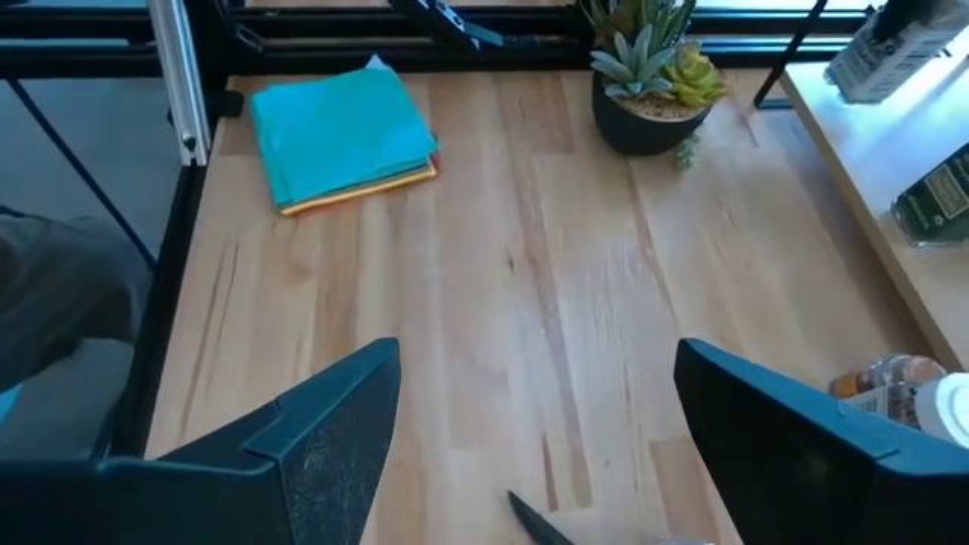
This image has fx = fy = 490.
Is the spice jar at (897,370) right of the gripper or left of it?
right
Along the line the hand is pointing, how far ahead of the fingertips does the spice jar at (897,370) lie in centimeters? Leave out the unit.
16.3
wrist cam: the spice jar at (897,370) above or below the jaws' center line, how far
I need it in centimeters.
down: 10.5
